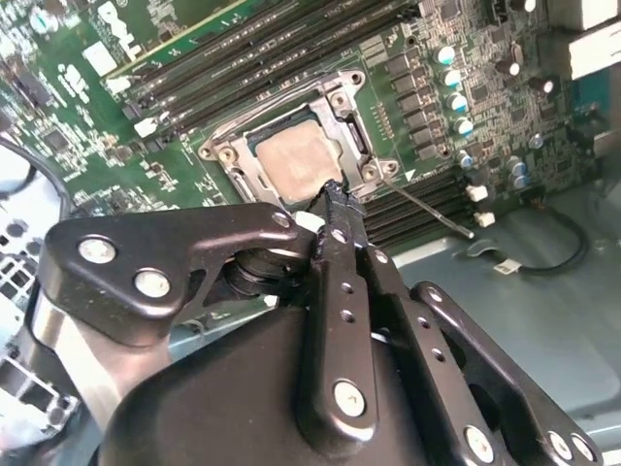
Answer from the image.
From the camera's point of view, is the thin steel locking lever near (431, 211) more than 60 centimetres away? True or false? False
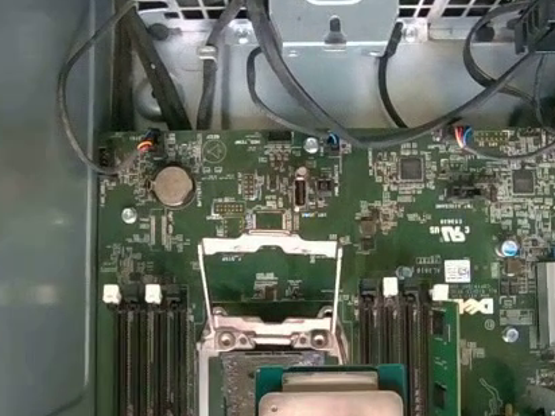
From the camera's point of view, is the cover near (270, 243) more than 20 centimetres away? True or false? True
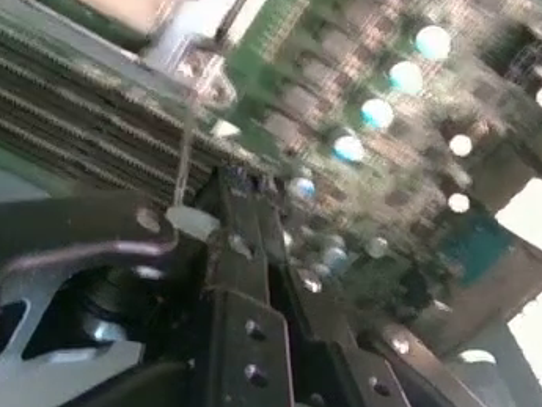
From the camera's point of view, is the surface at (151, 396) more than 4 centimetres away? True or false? True
